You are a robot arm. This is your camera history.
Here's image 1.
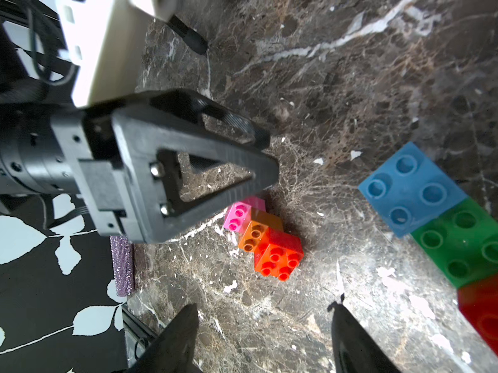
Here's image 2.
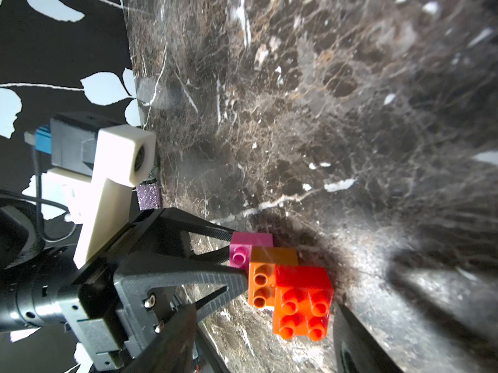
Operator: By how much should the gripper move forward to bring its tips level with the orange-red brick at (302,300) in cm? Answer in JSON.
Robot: {"value_cm": 1.5}
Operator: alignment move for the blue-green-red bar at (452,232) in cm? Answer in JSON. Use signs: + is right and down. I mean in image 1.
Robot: {"right_cm": 9.4, "down_cm": -2.4}
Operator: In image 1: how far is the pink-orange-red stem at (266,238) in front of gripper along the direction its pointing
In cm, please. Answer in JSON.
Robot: {"value_cm": 7.3}
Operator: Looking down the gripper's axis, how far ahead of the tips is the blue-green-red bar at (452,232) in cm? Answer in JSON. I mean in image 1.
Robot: {"value_cm": 2.3}
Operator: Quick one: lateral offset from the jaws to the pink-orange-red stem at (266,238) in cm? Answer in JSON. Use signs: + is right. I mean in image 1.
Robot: {"right_cm": 0.2}
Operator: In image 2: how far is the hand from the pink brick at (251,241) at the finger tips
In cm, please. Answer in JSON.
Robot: {"value_cm": 6.1}
